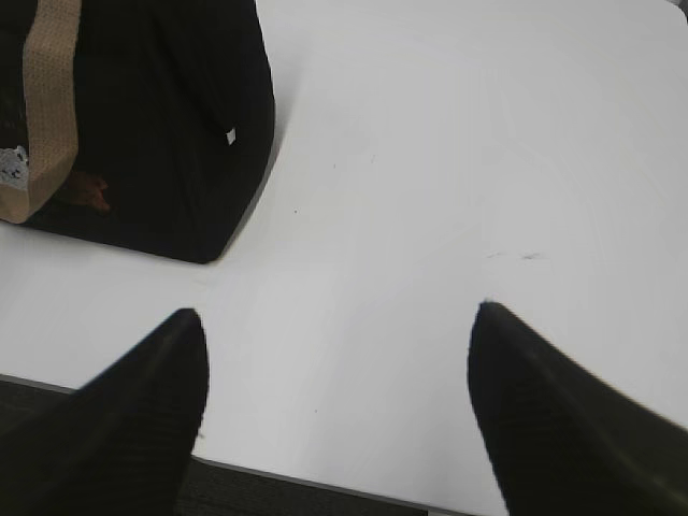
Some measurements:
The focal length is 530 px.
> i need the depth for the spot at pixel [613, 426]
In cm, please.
7.3 cm.
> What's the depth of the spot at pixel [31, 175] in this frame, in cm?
31.2 cm.
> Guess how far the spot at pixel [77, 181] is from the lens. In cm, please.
33.2 cm.
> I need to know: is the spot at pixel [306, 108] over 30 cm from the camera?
Yep.
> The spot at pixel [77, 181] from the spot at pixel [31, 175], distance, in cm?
2.6 cm.
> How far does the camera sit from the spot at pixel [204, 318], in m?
0.359 m.
